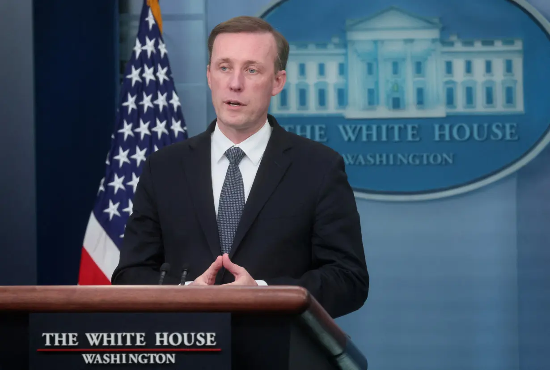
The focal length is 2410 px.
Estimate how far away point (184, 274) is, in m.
4.931
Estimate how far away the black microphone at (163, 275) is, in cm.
497.0
